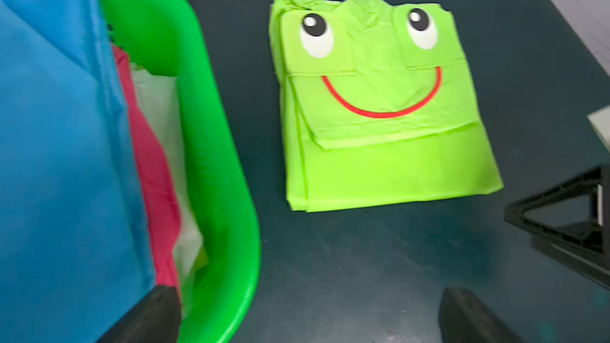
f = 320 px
Quick one: lateral offset from the jaws to the bright green basket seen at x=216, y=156? Use mm. Digits only. Positive means right.
Answer:
-63
What distance lies between the folded raincoat and the tips of the gripper? Use mm. Digits only.
Answer:
251
Tell me the along-axis distance from the gripper's tips to the bright green basket. Use mm. Digits only.
Answer:
114
